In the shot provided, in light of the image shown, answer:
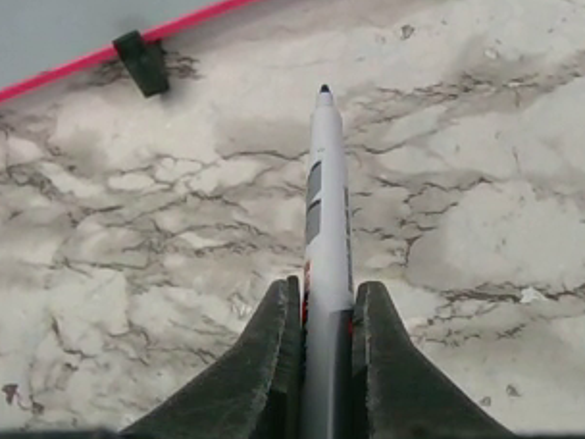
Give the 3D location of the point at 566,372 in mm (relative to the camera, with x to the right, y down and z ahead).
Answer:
(105, 58, 280)

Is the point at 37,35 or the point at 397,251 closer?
the point at 397,251

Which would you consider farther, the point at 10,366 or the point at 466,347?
the point at 10,366

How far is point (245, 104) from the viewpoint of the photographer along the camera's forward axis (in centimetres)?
36.0

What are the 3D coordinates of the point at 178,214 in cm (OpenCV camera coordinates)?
(-5.2, -0.2, 35.5)

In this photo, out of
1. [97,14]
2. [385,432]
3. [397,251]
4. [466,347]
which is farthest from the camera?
[97,14]

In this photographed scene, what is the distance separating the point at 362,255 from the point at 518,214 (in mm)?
67

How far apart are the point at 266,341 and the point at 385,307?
1.08 inches

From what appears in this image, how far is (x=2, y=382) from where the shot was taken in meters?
0.36

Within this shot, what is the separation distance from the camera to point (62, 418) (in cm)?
34.5

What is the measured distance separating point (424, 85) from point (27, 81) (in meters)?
0.19

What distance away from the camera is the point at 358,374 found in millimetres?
104

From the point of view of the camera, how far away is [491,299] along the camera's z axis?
297 mm

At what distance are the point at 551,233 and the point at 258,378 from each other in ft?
0.74

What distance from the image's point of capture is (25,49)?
14.36 inches

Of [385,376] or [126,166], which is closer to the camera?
[385,376]

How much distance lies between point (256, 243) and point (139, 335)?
0.218 feet

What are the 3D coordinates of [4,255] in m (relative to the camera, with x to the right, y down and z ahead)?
(-0.138, 0.017, 0.380)

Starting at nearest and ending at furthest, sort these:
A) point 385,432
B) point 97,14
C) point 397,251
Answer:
point 385,432 < point 397,251 < point 97,14

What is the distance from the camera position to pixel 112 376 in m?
0.34

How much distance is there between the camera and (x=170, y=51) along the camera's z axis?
1.257 ft

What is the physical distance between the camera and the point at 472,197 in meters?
0.31
